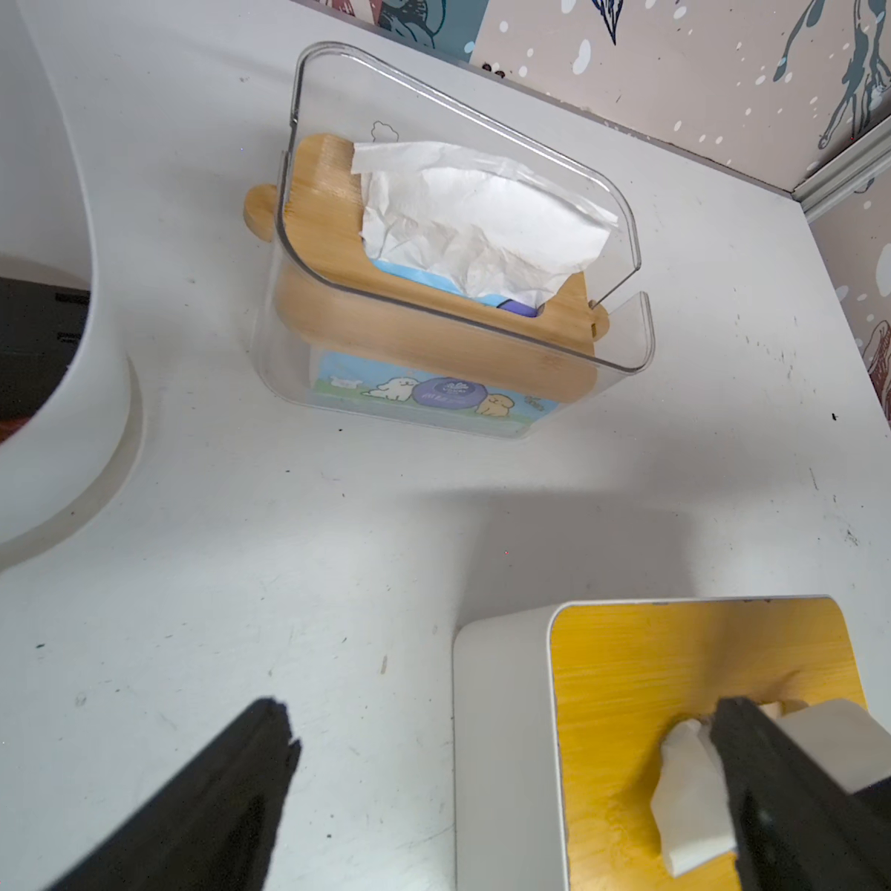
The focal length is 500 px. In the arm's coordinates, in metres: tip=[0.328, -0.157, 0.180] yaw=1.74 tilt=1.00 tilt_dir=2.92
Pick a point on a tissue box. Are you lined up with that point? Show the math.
Tissue box: at (373, 344)
Going straight down, the gripper lands at: (318, 696)
Offset right in the image ≈ -0.011 m, after correcting for the viewing angle (in raw pixels, the point is right of the landing spot)
Offset up in the image ≈ 0.131 m
Image right, in the arm's axes = (cos(yaw), sin(yaw)) = (cos(1.74), sin(1.74)) = (-0.168, 0.986)
Image up, in the arm's axes = (-sin(yaw), cos(yaw)) = (-0.986, -0.168)
Move = offset right · image right + offset up · image up = -0.011 · (-0.168, 0.986) + 0.131 · (-0.986, -0.168) = (-0.127, -0.033) m
Target = tip + move = (0.328, -0.157) + (-0.127, -0.033) = (0.201, -0.190) m
Length of the move = √((-0.127)² + (-0.033)²) = 0.131 m
Lined up (within 0.02 m)? 0.131 ≥ 0.02, so no
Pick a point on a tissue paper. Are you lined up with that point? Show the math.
Tissue paper: at (472, 227)
Going straight down, the gripper lands at: (318, 696)
Offset right in the image ≈ 0.020 m
Offset up in the image ≈ 0.183 m
Image right, in the arm's axes = (cos(yaw), sin(yaw)) = (cos(1.74), sin(1.74)) = (-0.168, 0.986)
Image up, in the arm's axes = (-sin(yaw), cos(yaw)) = (-0.986, -0.168)
Move = offset right · image right + offset up · image up = 0.020 · (-0.168, 0.986) + 0.183 · (-0.986, -0.168) = (-0.184, -0.011) m
Target = tip + move = (0.328, -0.157) + (-0.184, -0.011) = (0.144, -0.168) m
Length of the move = √((-0.184)² + (-0.011)²) = 0.184 m
Lined up (within 0.02 m)? 0.184 ≥ 0.02, so no
